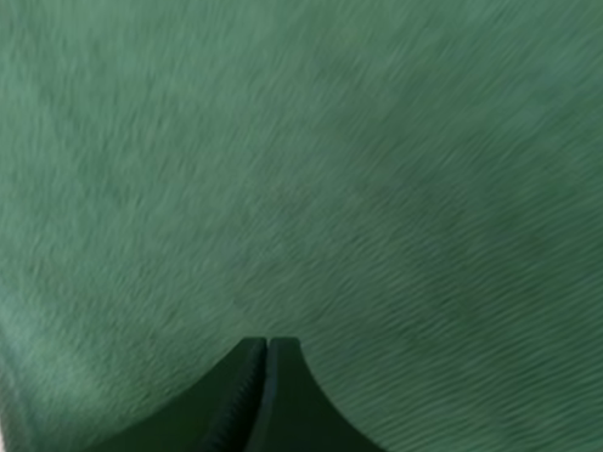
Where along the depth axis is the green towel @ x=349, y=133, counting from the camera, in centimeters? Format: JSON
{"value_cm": 14.3}
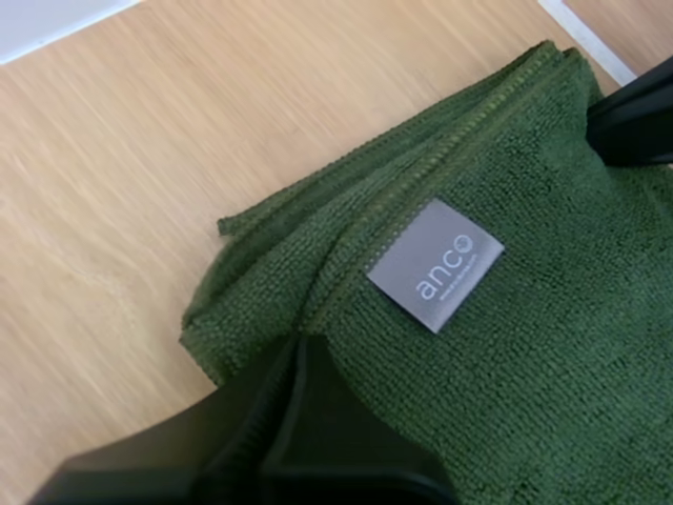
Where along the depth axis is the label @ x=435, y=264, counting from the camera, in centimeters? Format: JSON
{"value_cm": 12.2}
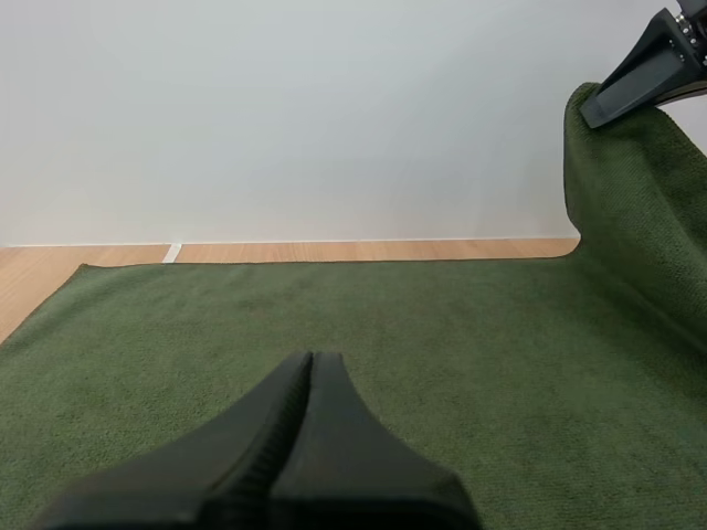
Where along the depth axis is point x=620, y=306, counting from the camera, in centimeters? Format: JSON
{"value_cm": 37.8}
